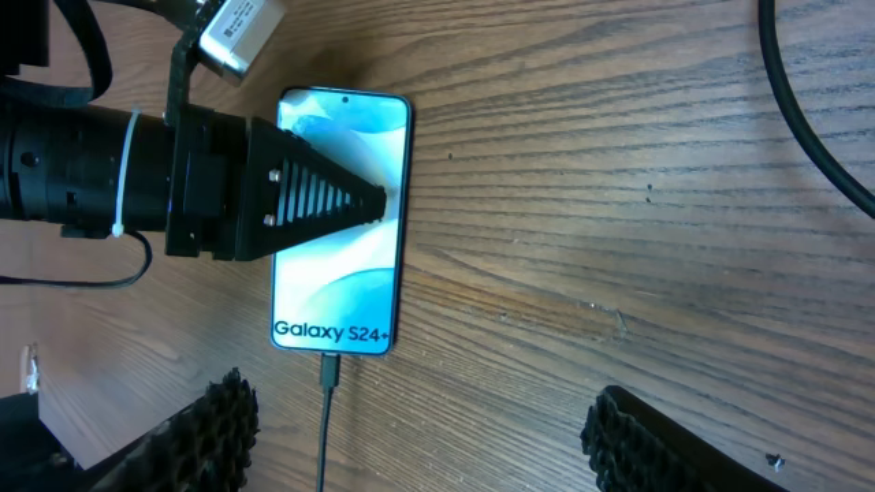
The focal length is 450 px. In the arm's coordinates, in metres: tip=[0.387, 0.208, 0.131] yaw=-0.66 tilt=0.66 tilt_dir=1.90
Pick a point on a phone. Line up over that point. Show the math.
Phone: at (338, 271)
Going straight down, the gripper lands at: (592, 296)
Error right in the picture ≈ -0.141 m
Error up in the picture ≈ 0.004 m
Picture right, in the arm's axes = (cos(yaw), sin(yaw)) = (cos(-0.66), sin(-0.66)) = (0.790, -0.613)
Picture up, in the arm's axes = (-sin(yaw), cos(yaw)) = (0.613, 0.790)
Move = error right · picture right + error up · picture up = -0.141 · (0.790, -0.613) + 0.004 · (0.613, 0.790) = (-0.109, 0.090) m
Target = tip + move = (0.387, 0.208) + (-0.109, 0.090) = (0.278, 0.298) m
Distance to move = √((-0.109)² + 0.090²) = 0.141 m
Already lined up (within 0.02 m)? 0.141 ≥ 0.02, so no
